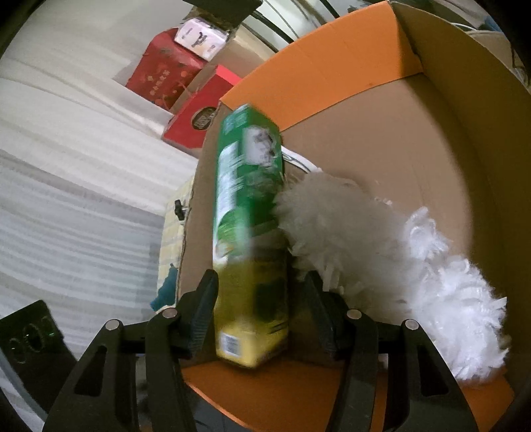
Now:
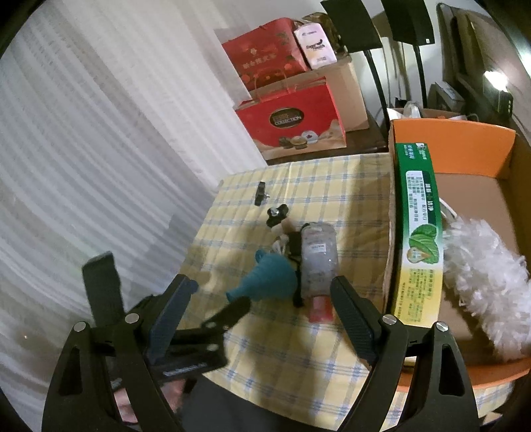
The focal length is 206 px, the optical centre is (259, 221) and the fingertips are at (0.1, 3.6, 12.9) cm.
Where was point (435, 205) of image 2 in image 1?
[245, 180]
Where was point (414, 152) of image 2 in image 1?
[232, 122]
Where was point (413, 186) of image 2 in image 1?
[224, 167]
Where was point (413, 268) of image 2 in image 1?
[221, 262]
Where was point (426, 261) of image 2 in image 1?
[232, 253]
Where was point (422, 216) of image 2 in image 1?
[228, 201]
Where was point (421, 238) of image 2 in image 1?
[226, 228]
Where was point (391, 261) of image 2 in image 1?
[188, 263]
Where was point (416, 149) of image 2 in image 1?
[234, 117]
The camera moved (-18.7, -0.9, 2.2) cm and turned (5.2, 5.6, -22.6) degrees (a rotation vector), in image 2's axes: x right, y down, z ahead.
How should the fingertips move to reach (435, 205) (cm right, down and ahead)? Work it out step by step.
In image 1: (245, 180)
Lens distortion: too large to triangulate
Depth by eye ≈ 14.1 cm
Right of the camera ≈ 16.6 cm
Down from the camera ≈ -1.5 cm
Offset = (right, down, depth) − fingertips = (16.6, -1.5, 14.1) − (0.1, 3.6, 12.9) = (16.5, -5.1, 1.2) cm
Is that point where the fingertips would close? no
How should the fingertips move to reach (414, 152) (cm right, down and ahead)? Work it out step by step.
In image 1: (232, 122)
Lens distortion: too large to triangulate
Depth by eye ≈ 17.4 cm
Right of the camera ≈ 17.5 cm
Down from the camera ≈ -7.8 cm
Offset = (right, down, depth) − fingertips = (17.5, -7.8, 17.4) − (0.1, 3.6, 12.9) = (17.4, -11.4, 4.5) cm
Is that point where the fingertips would close? no
